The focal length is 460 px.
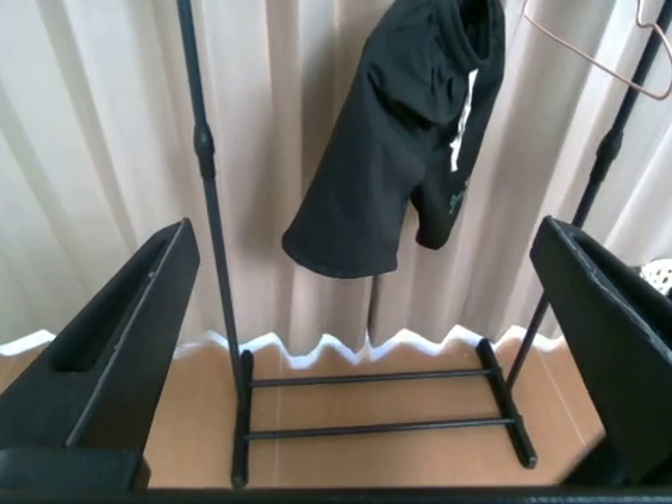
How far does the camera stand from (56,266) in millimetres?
1275

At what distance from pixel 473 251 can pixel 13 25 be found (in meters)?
1.192

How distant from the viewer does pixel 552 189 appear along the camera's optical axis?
3.755ft

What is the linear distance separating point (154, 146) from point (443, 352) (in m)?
1.071

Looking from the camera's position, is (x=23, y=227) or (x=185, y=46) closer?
(x=185, y=46)

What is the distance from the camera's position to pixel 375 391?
4.580 feet

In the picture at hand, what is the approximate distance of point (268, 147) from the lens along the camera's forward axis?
105.3cm

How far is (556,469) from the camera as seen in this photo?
1219 mm

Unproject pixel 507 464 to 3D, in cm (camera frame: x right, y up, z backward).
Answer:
(46.4, -57.5, -123.3)

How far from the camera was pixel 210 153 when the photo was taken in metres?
0.790

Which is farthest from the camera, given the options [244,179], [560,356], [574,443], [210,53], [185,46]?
[560,356]

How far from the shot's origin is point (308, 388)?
55.10 inches

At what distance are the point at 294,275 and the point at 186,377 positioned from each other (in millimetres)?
525

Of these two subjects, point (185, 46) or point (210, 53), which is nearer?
point (185, 46)

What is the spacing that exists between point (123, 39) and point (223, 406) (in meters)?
0.990

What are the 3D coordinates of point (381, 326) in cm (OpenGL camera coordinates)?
(13.9, -23.0, -141.1)

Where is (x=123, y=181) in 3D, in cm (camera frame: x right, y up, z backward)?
(-50.7, 16.9, -109.2)

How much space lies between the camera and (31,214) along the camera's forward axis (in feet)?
3.785

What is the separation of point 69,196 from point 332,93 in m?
0.700

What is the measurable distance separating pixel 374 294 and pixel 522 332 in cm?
61.7

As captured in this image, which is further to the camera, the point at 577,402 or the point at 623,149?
the point at 577,402

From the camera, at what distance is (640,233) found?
1.291 meters

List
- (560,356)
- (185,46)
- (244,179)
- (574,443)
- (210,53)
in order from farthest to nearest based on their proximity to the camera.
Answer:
(560,356) → (574,443) → (244,179) → (210,53) → (185,46)
